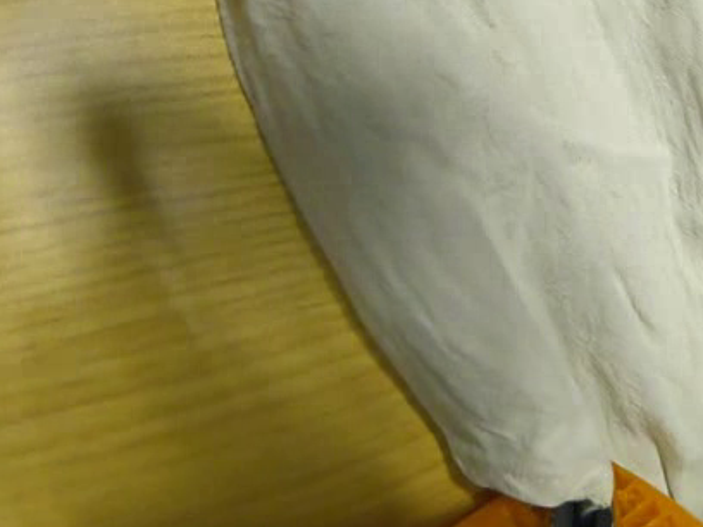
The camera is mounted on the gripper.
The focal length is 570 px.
Query: Could you estimate how far the spot at pixel (x=345, y=207) is from the camera (millimetres)?
Result: 124 mm
Query: Where along the depth axis is the spot at pixel (x=195, y=410), counting from the camera (millimetres)?
Result: 109 mm
Query: Depth estimate for the spot at pixel (x=452, y=388), please. (Unit: millimetres)
Result: 123 mm
